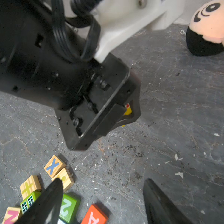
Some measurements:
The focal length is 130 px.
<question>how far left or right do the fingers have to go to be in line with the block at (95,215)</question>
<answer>Just about 0.6 inches left.</answer>
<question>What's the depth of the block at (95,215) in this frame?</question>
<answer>It's 7.3 inches away.</answer>
